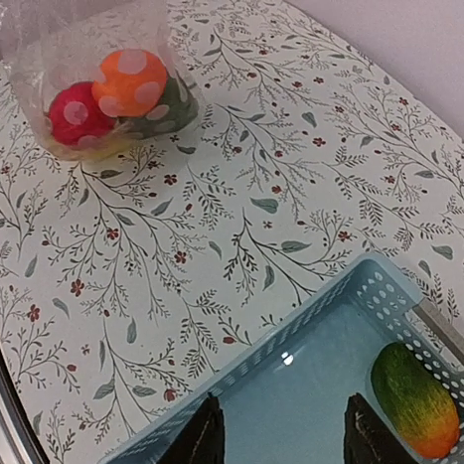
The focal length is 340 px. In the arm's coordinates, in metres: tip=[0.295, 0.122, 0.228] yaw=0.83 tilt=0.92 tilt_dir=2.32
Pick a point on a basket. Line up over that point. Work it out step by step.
Basket: pixel (369, 302)
Where the gripper would land: (260, 401)
Error right in the picture ≈ 0.104 m
Error up in the picture ≈ 0.090 m
Picture right, in the arm's axes = (cos(yaw), sin(yaw)) = (cos(0.83), sin(0.83)) = (0.675, 0.738)
Picture up, in the arm's axes = (-sin(yaw), cos(yaw)) = (-0.738, 0.675)
Move = error right × picture right + error up × picture up = 0.104 × (0.675, 0.738) + 0.090 × (-0.738, 0.675) = (0.004, 0.138) m
New position = tip + move = (0.295, 0.122) + (0.004, 0.138) = (0.299, 0.260) m
Length of the move = √(0.004² + 0.138²) = 0.138 m
Lined up already (within 0.02 m)? 0.138 ≥ 0.02, so no
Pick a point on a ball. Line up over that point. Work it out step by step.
Ball: pixel (128, 88)
Where the gripper would land: (260, 401)
Error right in the picture ≈ -0.140 m
Error up in the picture ≈ 0.275 m
Picture right, in the arm's axes = (cos(yaw), sin(yaw)) = (cos(0.83), sin(0.83)) = (0.675, 0.738)
Picture up, in the arm's axes = (-sin(yaw), cos(yaw)) = (-0.738, 0.675)
Move = error right × picture right + error up × picture up = -0.140 × (0.675, 0.738) + 0.275 × (-0.738, 0.675) = (-0.297, 0.082) m
New position = tip + move = (0.295, 0.122) + (-0.297, 0.082) = (-0.002, 0.204) m
Length of the move = √((-0.297)² + 0.082²) = 0.308 m
Lined up already (within 0.02 m)? 0.308 ≥ 0.02, so no
